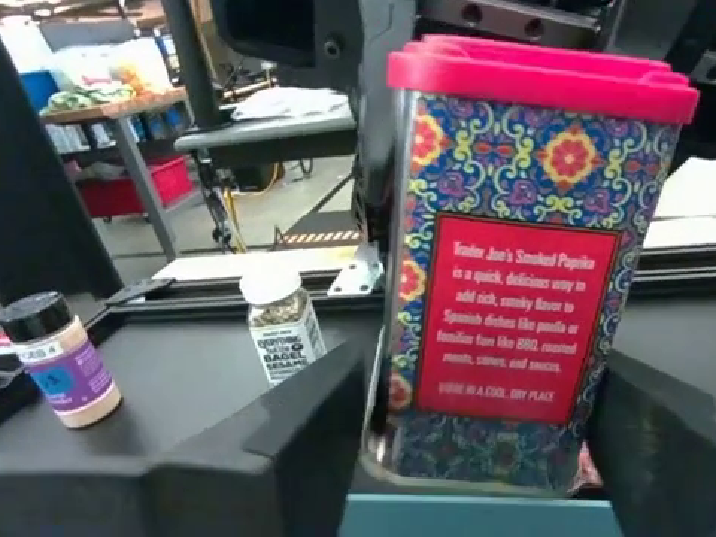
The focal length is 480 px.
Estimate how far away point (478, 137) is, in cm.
7.3
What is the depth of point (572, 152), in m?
0.074
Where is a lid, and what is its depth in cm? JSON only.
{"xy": [32, 318], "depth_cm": 36.9}
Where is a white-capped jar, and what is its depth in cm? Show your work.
Pixel: (281, 318)
Opposite edges: (251, 333), (314, 312)
Size in pixels = √((314 − 251)² + (333 − 312)²) = 66 px
True size ≈ 4.9 cm
Depth = focal length × true size / size in pixels = 480 × 4.9 / 66 = 35.6 cm
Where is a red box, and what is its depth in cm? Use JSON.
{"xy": [109, 196], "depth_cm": 278.4}
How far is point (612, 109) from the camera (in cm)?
7.1
